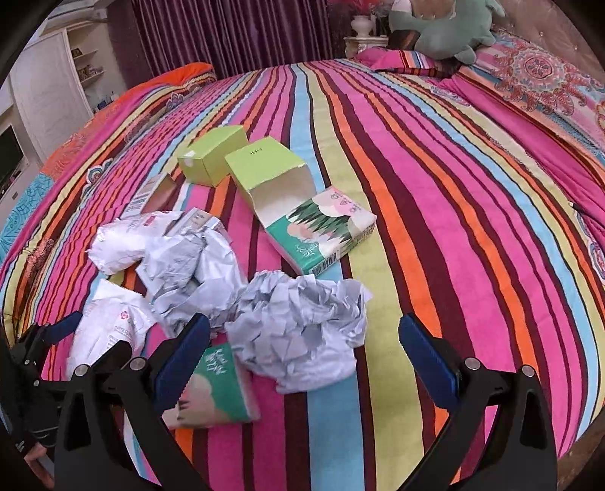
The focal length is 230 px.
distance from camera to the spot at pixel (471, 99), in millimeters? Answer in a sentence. The distance between the lens and the spot at pixel (471, 99) is 399 millimeters.
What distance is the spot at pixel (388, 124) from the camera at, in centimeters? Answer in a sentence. Seen from the camera, the spot at pixel (388, 124) lies at a depth of 32.1 centimeters.
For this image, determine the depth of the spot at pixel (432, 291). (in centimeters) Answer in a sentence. The z-distance from the camera to the spot at pixel (432, 291) is 15.0 centimeters.
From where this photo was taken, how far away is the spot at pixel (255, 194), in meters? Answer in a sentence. Looking through the camera, the spot at pixel (255, 194) is about 0.173 meters away.
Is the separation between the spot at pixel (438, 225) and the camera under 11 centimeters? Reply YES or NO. NO
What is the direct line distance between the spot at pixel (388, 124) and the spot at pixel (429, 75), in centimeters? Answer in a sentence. The spot at pixel (429, 75) lies at a distance from the spot at pixel (388, 124) of about 61.9 centimeters.
